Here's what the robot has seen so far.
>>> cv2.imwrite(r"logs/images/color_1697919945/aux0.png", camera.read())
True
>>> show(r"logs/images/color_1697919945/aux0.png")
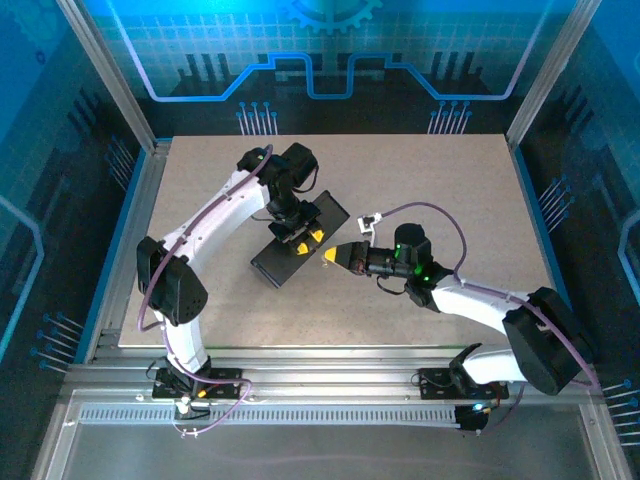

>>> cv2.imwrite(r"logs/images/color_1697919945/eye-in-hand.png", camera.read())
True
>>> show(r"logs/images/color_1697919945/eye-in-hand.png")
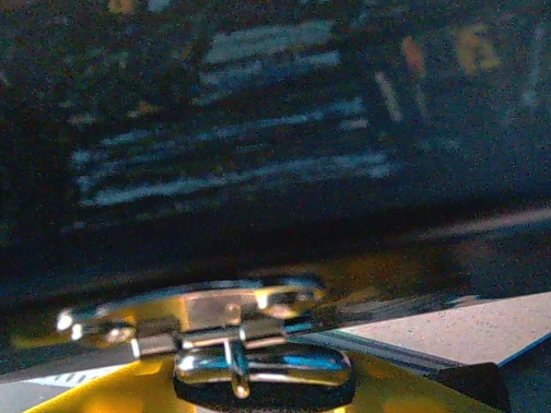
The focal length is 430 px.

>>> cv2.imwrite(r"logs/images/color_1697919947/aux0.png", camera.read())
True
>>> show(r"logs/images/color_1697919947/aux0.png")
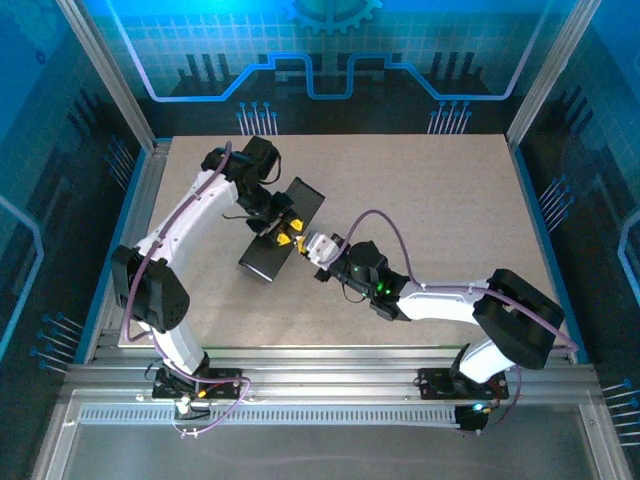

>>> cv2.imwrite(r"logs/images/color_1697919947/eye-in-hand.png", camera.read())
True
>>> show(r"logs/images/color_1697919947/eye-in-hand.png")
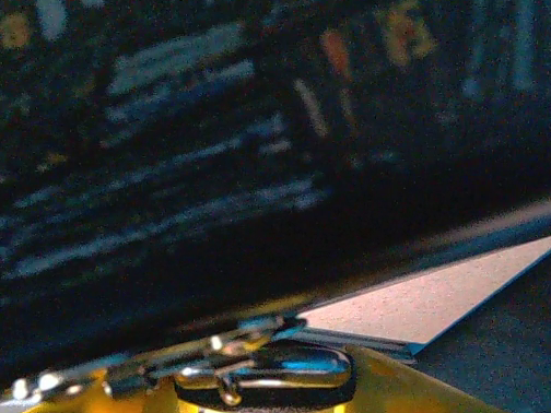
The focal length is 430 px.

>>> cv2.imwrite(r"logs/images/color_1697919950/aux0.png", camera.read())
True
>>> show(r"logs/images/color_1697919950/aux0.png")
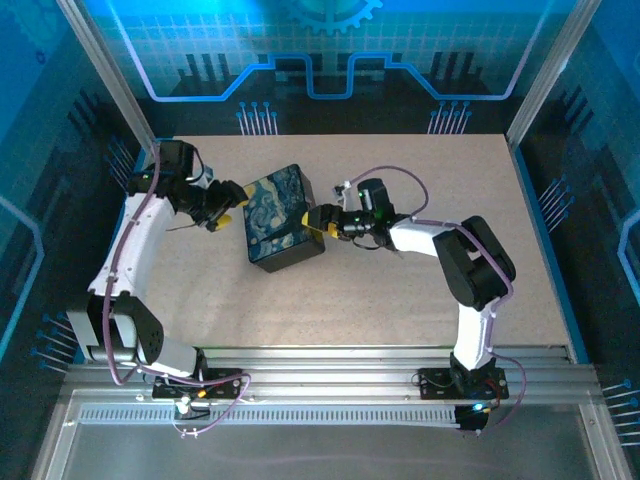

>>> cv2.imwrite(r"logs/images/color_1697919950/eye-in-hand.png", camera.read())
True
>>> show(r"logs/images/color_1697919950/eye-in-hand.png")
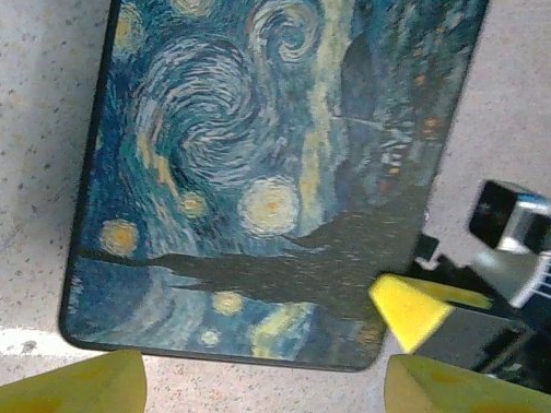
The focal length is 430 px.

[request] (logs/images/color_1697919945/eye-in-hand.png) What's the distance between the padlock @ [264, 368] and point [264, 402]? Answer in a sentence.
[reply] The padlock @ [264, 368] and point [264, 402] sit about 5 millimeters from each other.
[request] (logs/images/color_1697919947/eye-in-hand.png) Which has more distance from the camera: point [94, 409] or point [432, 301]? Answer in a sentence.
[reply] Comparing point [94, 409] and point [432, 301], the more distant object is point [432, 301].
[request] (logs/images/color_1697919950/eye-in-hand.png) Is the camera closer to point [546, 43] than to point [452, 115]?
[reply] nope
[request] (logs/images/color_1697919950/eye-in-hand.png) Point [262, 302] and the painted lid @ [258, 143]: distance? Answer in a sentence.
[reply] Measured in 3D, the distance from point [262, 302] to the painted lid @ [258, 143] is 83 millimeters.
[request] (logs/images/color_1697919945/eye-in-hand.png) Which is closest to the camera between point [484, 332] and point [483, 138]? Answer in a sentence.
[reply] Of point [484, 332] and point [483, 138], the camera is closer to point [483, 138].
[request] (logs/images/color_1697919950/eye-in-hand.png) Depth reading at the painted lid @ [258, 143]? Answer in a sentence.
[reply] The photo places the painted lid @ [258, 143] at a depth of 206 millimeters.
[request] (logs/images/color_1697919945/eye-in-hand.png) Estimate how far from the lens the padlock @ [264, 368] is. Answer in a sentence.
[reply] The photo places the padlock @ [264, 368] at a depth of 71 millimeters.
